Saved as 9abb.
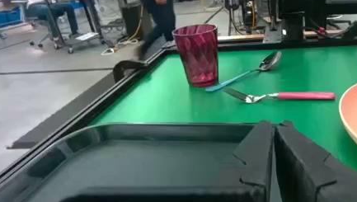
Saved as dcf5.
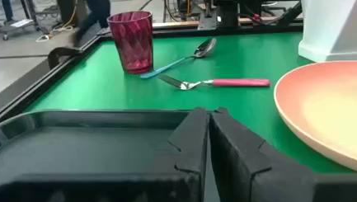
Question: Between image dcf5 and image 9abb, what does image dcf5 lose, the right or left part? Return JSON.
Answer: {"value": "left"}

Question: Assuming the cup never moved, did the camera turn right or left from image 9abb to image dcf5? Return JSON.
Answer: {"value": "right"}

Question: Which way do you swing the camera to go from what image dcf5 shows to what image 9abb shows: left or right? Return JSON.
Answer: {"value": "left"}

